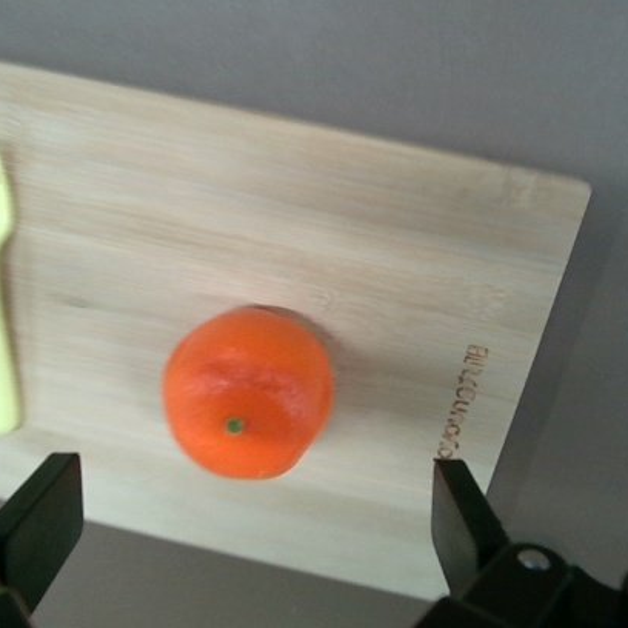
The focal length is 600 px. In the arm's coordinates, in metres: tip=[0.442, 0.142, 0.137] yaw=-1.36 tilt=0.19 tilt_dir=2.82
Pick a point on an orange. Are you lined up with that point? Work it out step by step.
Orange: at (248, 391)
Going straight down, the gripper lands at: (292, 356)
Offset right in the image ≈ -0.016 m
Offset up in the image ≈ -0.009 m
Image right, in the arm's axes = (cos(yaw), sin(yaw)) = (cos(-1.36), sin(-1.36)) = (0.209, -0.978)
Image up, in the arm's axes = (-sin(yaw), cos(yaw)) = (0.978, 0.209)
Move = offset right * image right + offset up * image up = -0.016 * (0.209, -0.978) + (-0.009) * (0.978, 0.209) = (-0.012, 0.014) m
Goal = tip + move = (0.442, 0.142) + (-0.012, 0.014) = (0.430, 0.156) m
Length of the move = sqrt((-0.012)^2 + 0.014^2) = 0.018 m
Lined up (within 0.02 m)? 0.018 < 0.02, so yes
